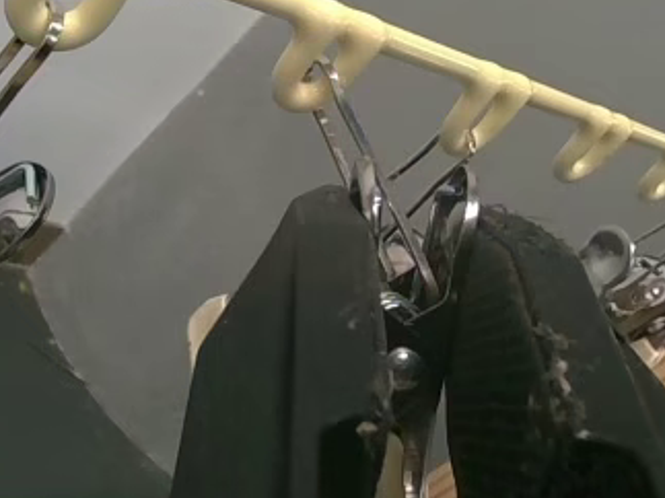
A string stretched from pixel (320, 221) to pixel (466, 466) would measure 3 cm.
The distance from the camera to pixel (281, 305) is 7 cm.
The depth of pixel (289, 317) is 7 cm.
